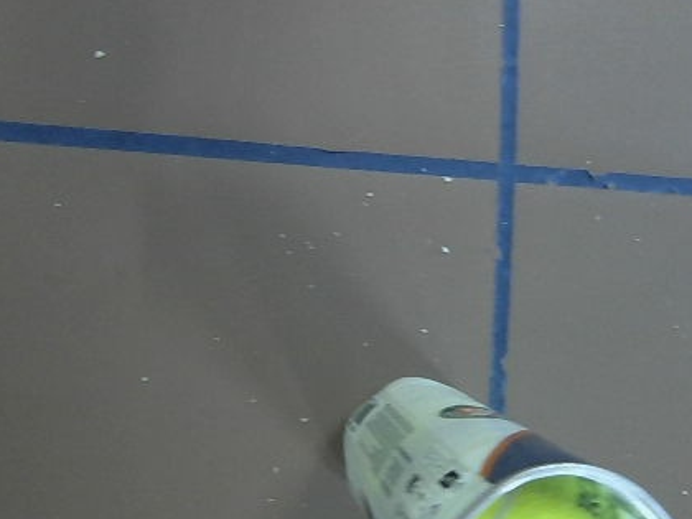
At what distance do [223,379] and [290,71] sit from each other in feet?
0.53

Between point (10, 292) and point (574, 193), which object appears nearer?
point (10, 292)

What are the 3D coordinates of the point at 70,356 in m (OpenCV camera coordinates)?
(-0.137, 0.048, 0.387)

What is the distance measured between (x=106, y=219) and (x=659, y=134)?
0.30m

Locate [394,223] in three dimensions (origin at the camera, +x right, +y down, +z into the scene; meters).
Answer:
(0.026, -0.019, 0.405)

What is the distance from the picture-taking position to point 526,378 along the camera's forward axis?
41.1 centimetres

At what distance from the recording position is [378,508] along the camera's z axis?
0.954ft

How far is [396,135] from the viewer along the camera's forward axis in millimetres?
405

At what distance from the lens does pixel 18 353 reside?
1.261 feet

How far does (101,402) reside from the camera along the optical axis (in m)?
0.39

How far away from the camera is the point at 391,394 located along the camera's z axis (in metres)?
0.37

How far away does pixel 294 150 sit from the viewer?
400 millimetres

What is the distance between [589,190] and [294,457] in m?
0.21

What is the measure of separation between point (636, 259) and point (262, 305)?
20.8cm

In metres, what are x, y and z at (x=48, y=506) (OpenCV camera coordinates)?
(-0.147, 0.123, 0.385)

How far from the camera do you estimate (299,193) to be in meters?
0.40

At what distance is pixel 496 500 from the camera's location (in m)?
0.24

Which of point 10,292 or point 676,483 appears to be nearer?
point 10,292

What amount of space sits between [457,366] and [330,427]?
7.5 centimetres

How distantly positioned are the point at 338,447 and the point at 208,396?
0.07m
